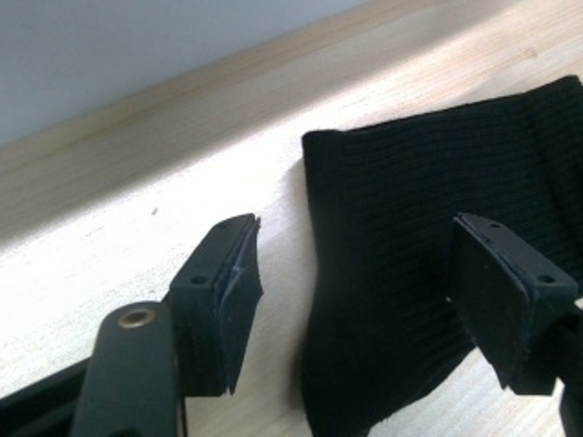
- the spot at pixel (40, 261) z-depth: 12 cm.
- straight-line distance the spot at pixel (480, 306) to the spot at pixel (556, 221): 7 cm.
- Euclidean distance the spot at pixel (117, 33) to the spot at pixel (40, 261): 7 cm.
